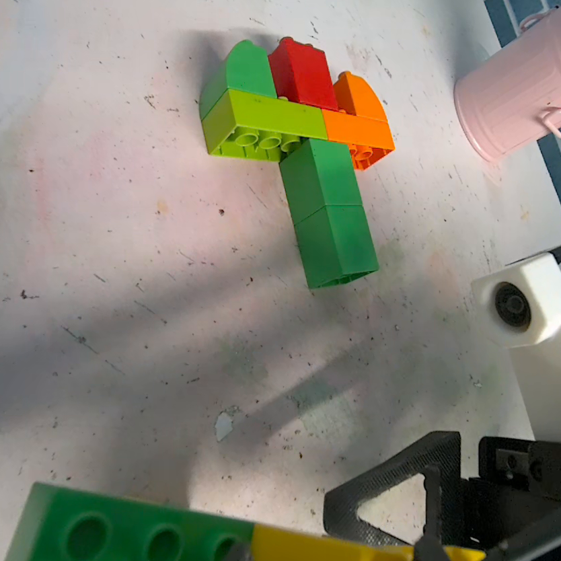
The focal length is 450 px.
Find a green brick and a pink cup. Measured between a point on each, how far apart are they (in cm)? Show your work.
Green brick: pixel (247, 68), depth ≈ 24.4 cm
Pink cup: pixel (533, 90), depth ≈ 41.2 cm
Difference across the image ≈ 23.7 cm
Depth difference = 41.2 − 24.4 = 16.8 cm
Distance = √(difference across the image² + depth difference²) = √(23.7² + 16.8²) = 29.1 cm
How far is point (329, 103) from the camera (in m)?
0.28
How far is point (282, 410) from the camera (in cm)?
24.6
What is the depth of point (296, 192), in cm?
27.7
